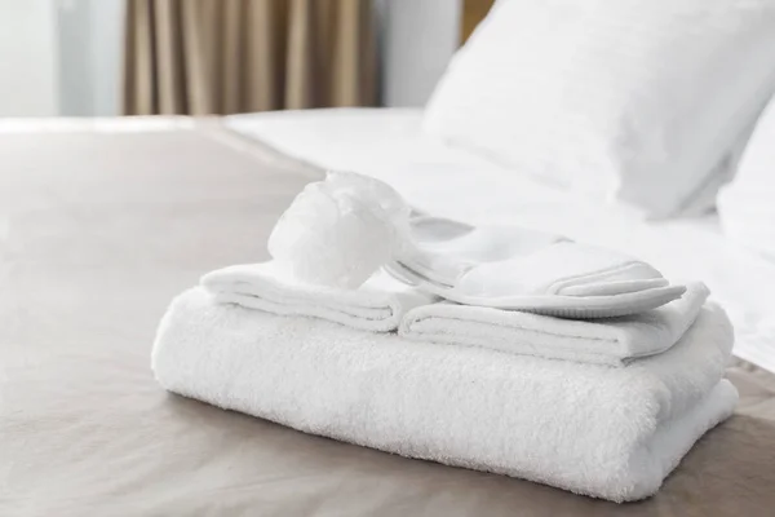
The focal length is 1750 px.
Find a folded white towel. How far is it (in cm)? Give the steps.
Position in the image: (457, 397)
Edge pixels: (153, 356), (716, 423)
Span in pixels = √((716 - 153)² + (423 - 356)²) = 567 px
Real span ≈ 38.5 cm
Depth = focal length × real span / span in pixels = 1750 × 38.5 / 567 = 118.8 cm
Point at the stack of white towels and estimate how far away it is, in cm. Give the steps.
Position in the image: (457, 348)
Edge pixels: (173, 301), (736, 394)
Span in pixels = √((736 - 173)² + (394 - 301)²) = 571 px
Real span ≈ 39.5 cm
Depth = focal length × real span / span in pixels = 1750 × 39.5 / 571 = 121.1 cm
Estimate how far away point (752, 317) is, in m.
1.55
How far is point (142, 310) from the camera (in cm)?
153.0
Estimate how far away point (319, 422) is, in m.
1.22
